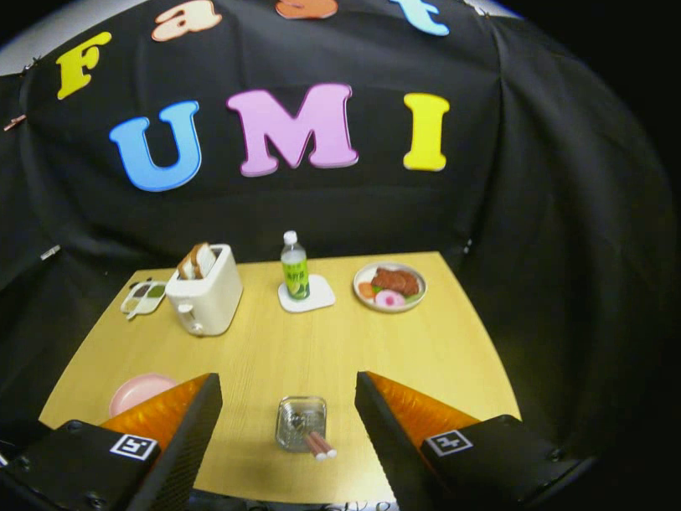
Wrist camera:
Compute the norm of the vector from the small tray at <143, 296> to point <497, 314>. Answer: Somewhere around 51.8 in.
Tell me if the green bottle at <295, 269> is beyond 50 in from the camera. True or false? Answer: false
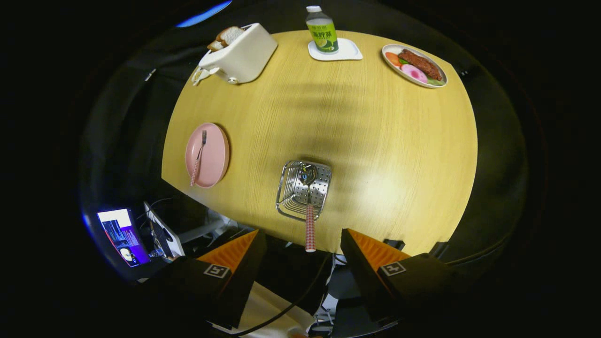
Compute the norm of the vector from point <212, 218> to point <173, 152>. Answer: Somewhere around 43.7 in.
Tell me if point <316, 130> is beyond 20 in from the camera. True or false? Answer: false
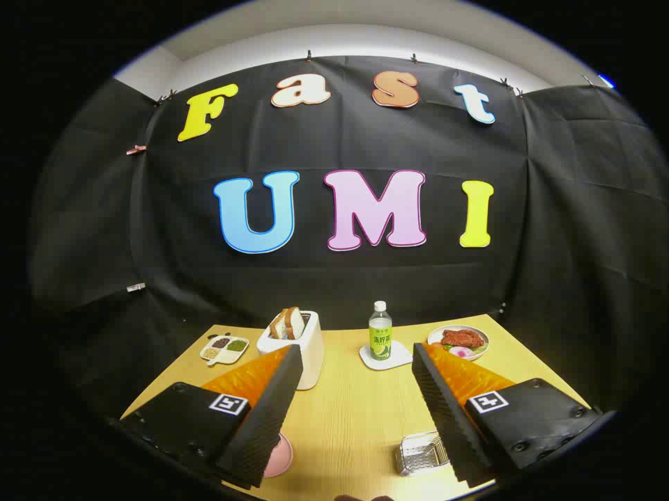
Compute the norm of the vector from the tabletop at <355, 417> to point <394, 161>. Answer: Somewhere around 33.7 in.
Tell me if point <179, 174> is beyond 63 in from the camera. True or false? Answer: false
